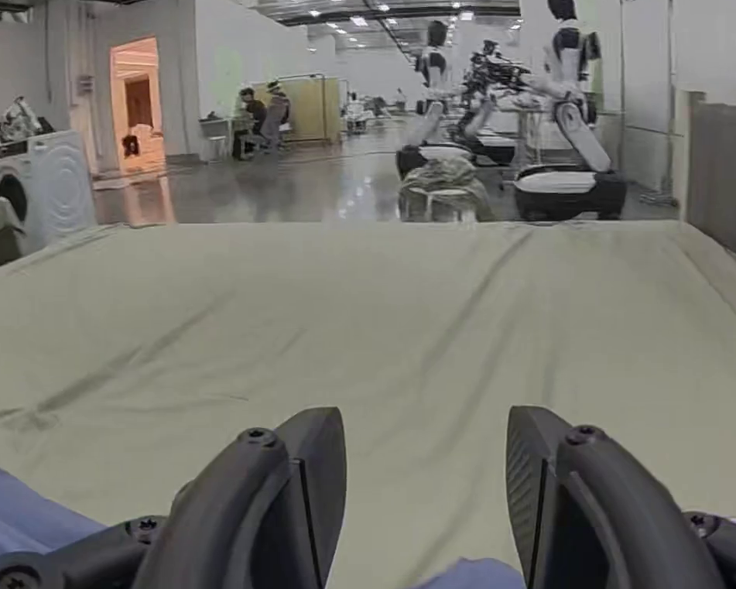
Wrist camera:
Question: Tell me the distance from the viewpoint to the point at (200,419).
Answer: 0.48 m

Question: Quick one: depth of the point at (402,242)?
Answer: 1.04 m

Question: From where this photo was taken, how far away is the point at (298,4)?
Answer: 7.19 m

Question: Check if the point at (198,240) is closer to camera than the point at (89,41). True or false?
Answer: True

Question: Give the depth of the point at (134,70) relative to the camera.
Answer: 6.62 m

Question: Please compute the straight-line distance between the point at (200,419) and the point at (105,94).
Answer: 8.49 m

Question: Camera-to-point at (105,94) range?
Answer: 6.59 m

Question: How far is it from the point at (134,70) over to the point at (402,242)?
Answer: 8.06 m

